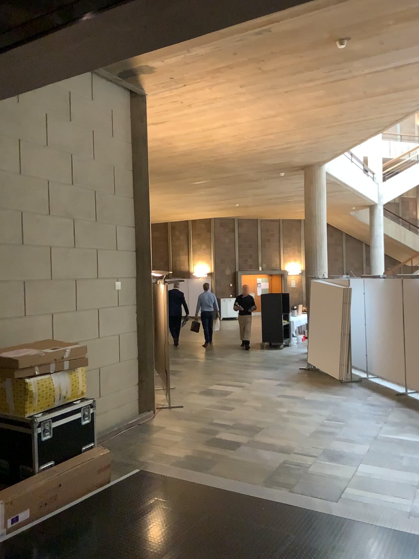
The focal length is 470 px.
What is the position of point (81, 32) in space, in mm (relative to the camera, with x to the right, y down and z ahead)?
(-475, -898, 1706)

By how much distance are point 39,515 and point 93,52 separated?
12.1ft

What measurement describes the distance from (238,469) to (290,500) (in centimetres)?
74

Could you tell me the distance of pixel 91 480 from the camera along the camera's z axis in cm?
446

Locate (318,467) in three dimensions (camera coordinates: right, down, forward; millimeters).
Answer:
(1114, 1948, 4789)

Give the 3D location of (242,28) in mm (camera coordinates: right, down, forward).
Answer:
(116, -906, 1691)

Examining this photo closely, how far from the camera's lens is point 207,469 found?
4.78 meters

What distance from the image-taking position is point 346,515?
12.9ft

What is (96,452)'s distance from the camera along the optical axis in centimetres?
457

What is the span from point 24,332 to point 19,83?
110 inches

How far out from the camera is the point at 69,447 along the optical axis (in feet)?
14.8

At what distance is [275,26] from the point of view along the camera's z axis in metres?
1.68

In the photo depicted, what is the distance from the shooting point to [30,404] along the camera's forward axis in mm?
4309

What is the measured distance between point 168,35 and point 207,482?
4.15 m

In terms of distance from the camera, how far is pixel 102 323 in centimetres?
494

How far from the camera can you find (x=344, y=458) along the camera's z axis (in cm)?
496
